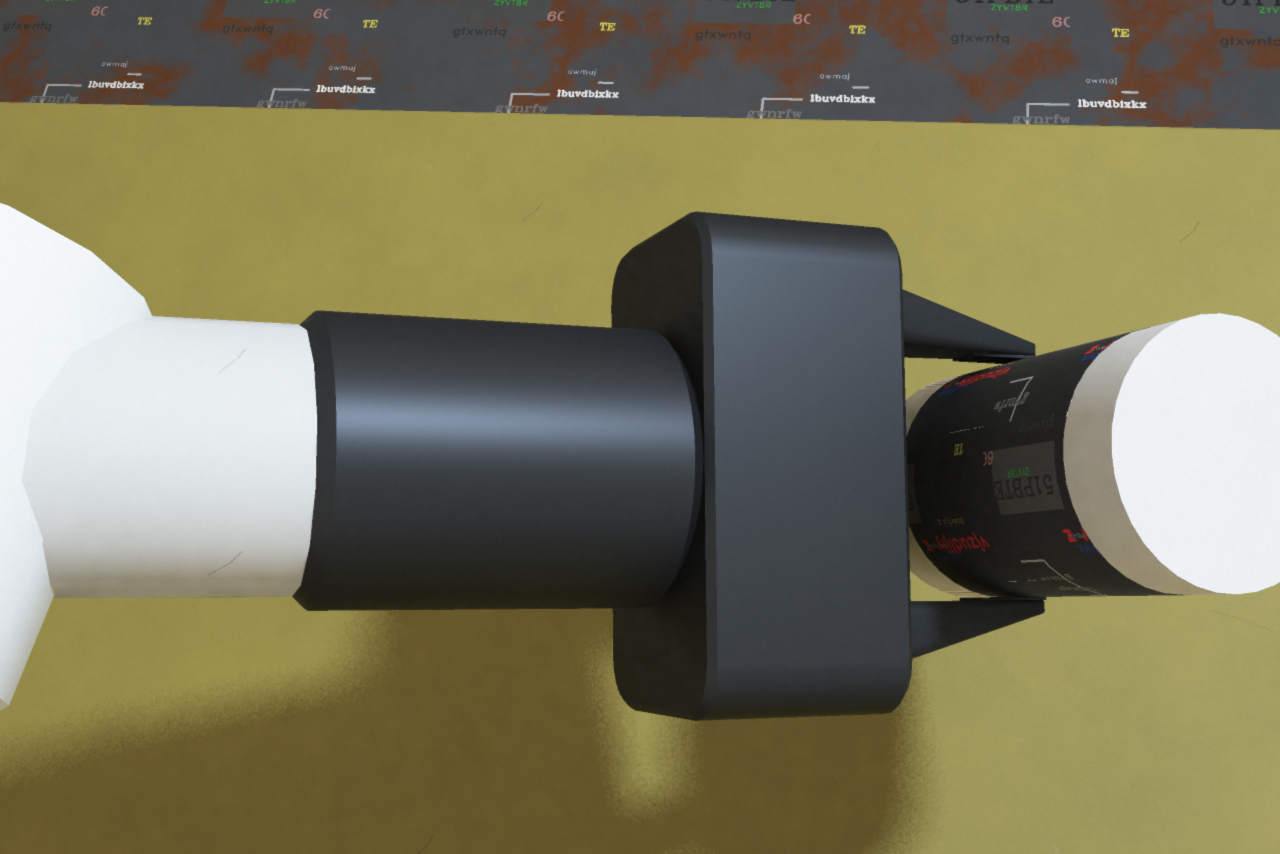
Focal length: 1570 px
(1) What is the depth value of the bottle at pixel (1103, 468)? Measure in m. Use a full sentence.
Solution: The bottle at pixel (1103, 468) is at a depth of 0.297 m.
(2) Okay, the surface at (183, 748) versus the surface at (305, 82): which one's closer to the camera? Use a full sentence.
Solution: In this photo, of the surface at (183, 748) and the surface at (305, 82), the one closer to the camera is the surface at (183, 748).
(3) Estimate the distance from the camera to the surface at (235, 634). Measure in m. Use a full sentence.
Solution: The photo places the surface at (235, 634) at a depth of 0.482 m.
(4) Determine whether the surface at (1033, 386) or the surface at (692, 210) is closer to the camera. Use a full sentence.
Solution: Between the surface at (1033, 386) and the surface at (692, 210), the one more in the foreground is the surface at (1033, 386).
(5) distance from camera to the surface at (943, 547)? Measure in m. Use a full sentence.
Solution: The surface at (943, 547) is at a depth of 0.358 m.
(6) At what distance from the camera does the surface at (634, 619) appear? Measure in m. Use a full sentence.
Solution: The z-distance from the camera to the surface at (634, 619) is 0.340 m.
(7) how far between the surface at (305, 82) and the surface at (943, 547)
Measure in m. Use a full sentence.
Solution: distance from the surface at (305, 82) to the surface at (943, 547) is roughly 1.313 m
